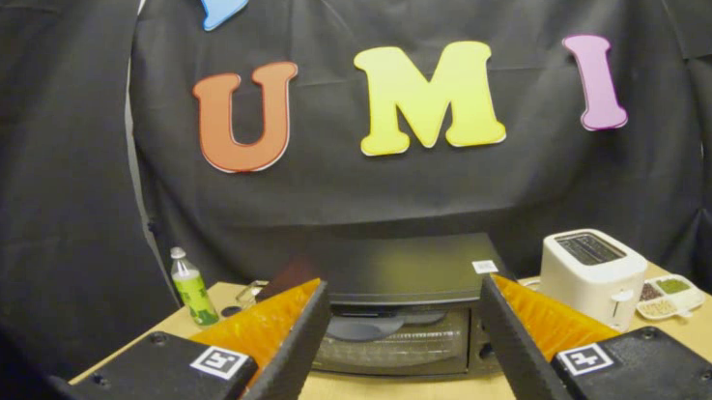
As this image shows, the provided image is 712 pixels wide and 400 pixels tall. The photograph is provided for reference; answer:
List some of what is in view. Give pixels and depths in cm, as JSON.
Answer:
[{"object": "toaster oven", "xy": [397, 314], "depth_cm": 33.9}, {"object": "white toaster", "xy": [592, 273], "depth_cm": 33.6}, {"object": "green bottle", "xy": [192, 288], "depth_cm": 53.4}]

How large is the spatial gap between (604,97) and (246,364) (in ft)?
3.000

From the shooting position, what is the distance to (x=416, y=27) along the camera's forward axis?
2.227 ft

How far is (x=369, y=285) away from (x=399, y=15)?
28.73 inches

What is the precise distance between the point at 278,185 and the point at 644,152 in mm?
1003

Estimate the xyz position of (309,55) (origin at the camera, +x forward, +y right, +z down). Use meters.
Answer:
(0.729, -0.132, -0.417)

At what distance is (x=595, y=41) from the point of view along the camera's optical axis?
0.564 meters

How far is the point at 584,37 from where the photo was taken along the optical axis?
571 mm

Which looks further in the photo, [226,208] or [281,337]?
[226,208]

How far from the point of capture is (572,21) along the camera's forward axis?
0.579 metres

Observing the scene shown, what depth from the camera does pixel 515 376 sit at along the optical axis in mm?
82

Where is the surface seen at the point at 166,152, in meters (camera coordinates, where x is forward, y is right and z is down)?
(0.782, -0.551, -0.136)

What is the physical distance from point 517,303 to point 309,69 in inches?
30.65

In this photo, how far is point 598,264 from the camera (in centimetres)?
35.2

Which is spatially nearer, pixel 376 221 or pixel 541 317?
pixel 541 317

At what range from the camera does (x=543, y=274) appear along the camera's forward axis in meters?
0.505

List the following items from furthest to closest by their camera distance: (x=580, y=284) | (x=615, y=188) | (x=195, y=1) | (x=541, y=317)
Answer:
(x=195, y=1), (x=615, y=188), (x=580, y=284), (x=541, y=317)

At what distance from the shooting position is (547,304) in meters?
0.103
